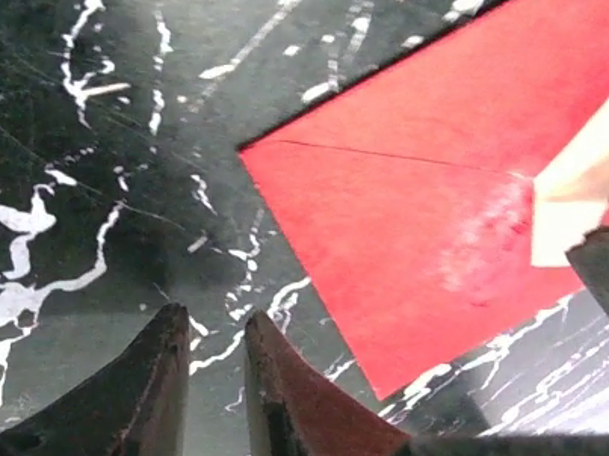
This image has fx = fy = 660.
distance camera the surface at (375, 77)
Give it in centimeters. 12.1 cm.
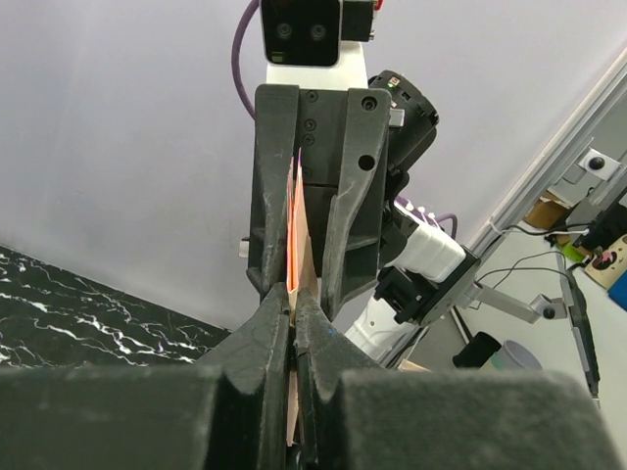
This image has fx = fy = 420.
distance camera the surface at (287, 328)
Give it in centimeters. 10.1 cm.
